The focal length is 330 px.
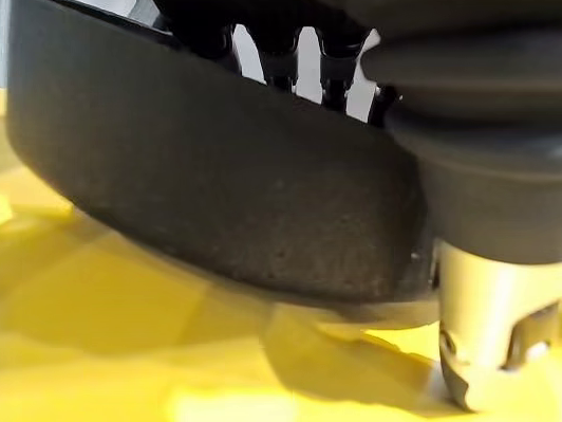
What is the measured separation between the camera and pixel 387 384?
107 mm

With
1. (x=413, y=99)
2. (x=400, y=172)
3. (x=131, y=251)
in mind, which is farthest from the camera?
(x=131, y=251)

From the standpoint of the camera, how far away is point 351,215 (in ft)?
0.287

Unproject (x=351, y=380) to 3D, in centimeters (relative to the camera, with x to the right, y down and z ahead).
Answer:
(2.3, 5.5, 10.6)

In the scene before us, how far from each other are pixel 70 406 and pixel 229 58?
12.0 centimetres

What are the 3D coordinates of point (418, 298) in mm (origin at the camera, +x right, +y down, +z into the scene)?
(40, 26, 94)

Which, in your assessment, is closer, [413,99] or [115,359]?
[413,99]

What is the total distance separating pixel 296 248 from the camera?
3.57 inches

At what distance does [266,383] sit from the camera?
10.0cm

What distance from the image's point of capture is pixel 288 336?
118mm

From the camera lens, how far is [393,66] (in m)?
0.059

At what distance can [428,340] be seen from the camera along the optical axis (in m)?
0.129

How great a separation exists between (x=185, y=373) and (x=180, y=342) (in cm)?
1.2

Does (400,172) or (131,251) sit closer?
(400,172)

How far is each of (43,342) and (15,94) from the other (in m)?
0.070

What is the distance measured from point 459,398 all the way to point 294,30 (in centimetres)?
12.2

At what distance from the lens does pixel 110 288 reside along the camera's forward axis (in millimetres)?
124

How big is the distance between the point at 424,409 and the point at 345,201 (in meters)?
0.071

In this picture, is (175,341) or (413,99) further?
(175,341)

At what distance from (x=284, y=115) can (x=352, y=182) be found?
24 millimetres

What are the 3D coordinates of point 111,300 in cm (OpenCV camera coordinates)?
(-5.8, 3.1, 11.8)

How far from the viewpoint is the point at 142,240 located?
0.096 m

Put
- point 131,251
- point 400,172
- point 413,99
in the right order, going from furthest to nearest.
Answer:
point 131,251 → point 400,172 → point 413,99
